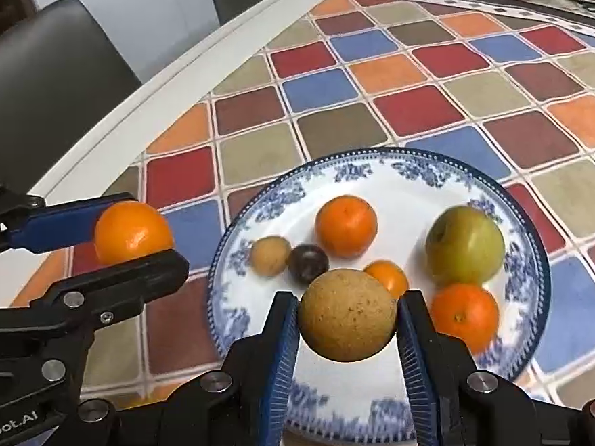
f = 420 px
To pick up the brown speckled fruit at (346, 313), how wide is it across?
=> ~1.0 inches
Which is further into the scene, the blue-and-white plate or the dark fruit at (309, 261)?
=> The dark fruit
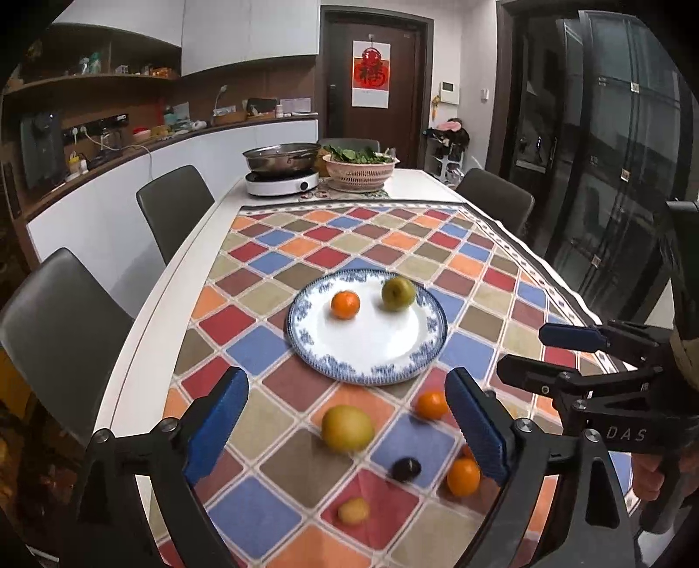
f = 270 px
To pick up the blue-and-white plate, how wide is it across?
=> ~8.4 inches
Which is further into the scene, the blue-and-white plate or the green fruit at (348, 428)?
=> The blue-and-white plate
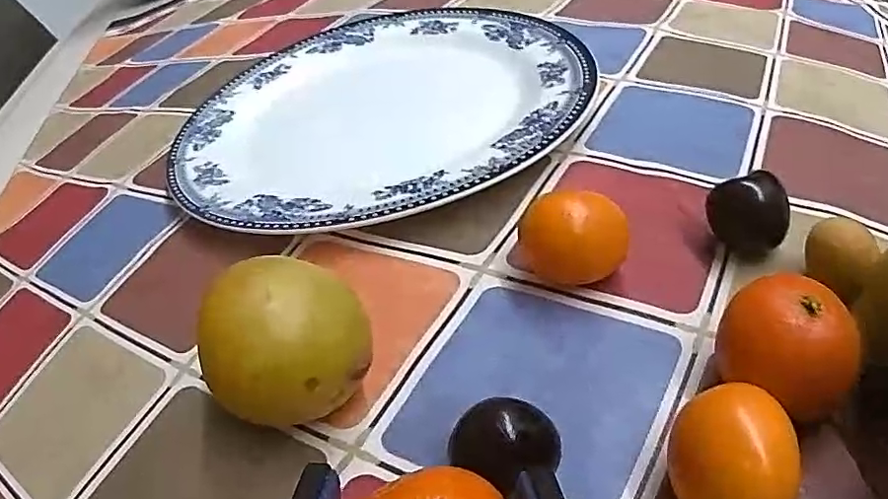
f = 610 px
To pick up the yellow fruit at (283, 333), how wide is it across?
=> ~1.8 inches
Which is further into the scene, the small tan fruit at (842, 249) or the blue-rimmed white plate?
=> The blue-rimmed white plate
